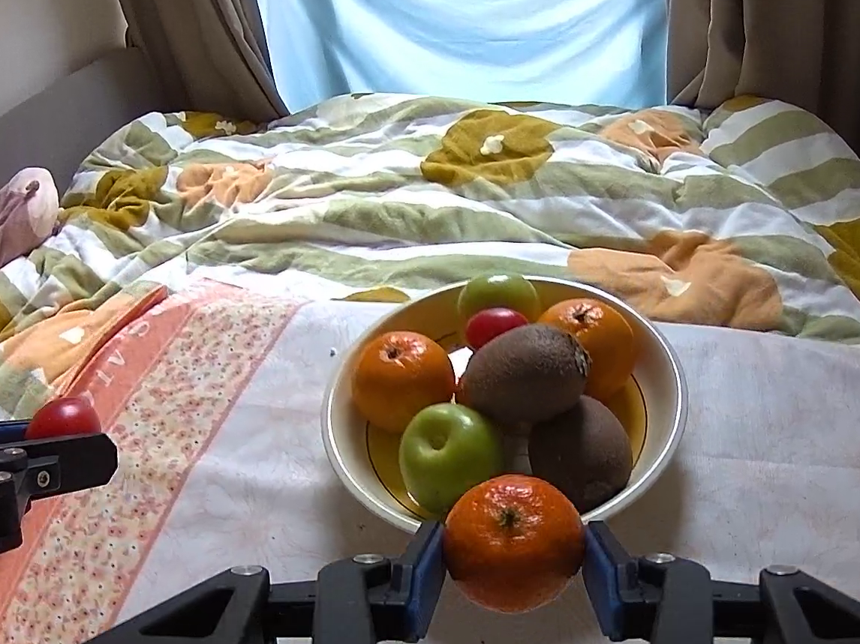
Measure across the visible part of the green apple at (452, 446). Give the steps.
Physical size ≈ 4.9 cm
Edge pixels: (404, 481), (489, 421)
Apparent size = √((489 - 404)² + (481 - 421)²) = 104 px
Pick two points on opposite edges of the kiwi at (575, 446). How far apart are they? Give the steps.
Physical size ≈ 4.6 cm
Edge pixels: (557, 416), (608, 499)
Apparent size = √((608 - 557)² + (499 - 416)²) = 97 px
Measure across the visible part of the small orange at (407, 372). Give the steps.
Physical size ≈ 5.8 cm
Edge pixels: (356, 406), (443, 349)
Apparent size = √((443 - 356)² + (406 - 349)²) = 104 px
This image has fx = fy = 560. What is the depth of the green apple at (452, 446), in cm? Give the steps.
Distance from the camera = focal length × physical size / apparent size = 560 × 4.9 / 104 = 26.4 cm
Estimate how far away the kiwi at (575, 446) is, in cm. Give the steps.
Distance from the camera = focal length × physical size / apparent size = 560 × 4.6 / 97 = 26.6 cm
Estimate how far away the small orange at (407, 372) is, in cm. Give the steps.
Distance from the camera = focal length × physical size / apparent size = 560 × 5.8 / 104 = 31.2 cm
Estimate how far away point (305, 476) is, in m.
0.309
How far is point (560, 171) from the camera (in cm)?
82.8
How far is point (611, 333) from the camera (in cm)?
29.9
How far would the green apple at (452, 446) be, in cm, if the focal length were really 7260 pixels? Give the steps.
Distance from the camera = focal length × physical size / apparent size = 7260 × 4.9 / 104 = 342.1 cm
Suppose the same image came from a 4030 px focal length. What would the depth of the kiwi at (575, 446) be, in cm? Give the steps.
Distance from the camera = focal length × physical size / apparent size = 4030 × 4.6 / 97 = 191.1 cm
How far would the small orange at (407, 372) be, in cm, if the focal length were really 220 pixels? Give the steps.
Distance from the camera = focal length × physical size / apparent size = 220 × 5.8 / 104 = 12.3 cm
